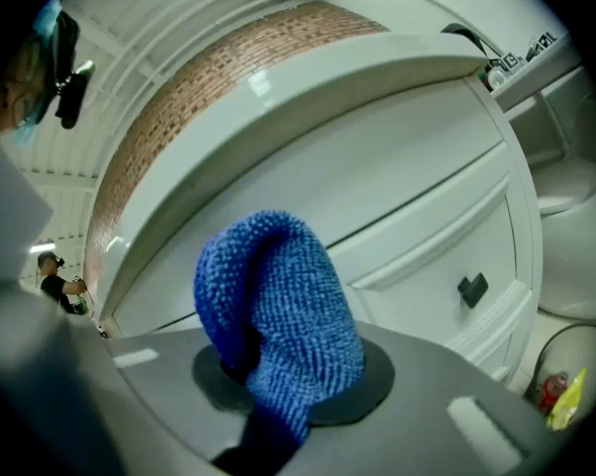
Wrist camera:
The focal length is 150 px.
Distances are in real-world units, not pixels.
pixel (247, 112) → pixel (399, 127) length: 12.0 centimeters
camera-nearest of pixel (319, 119) and pixel (180, 271): Pixel (319, 119)
pixel (314, 115) depth estimate: 9.3 centimeters
pixel (247, 112) distance from lens: 7.4 centimeters
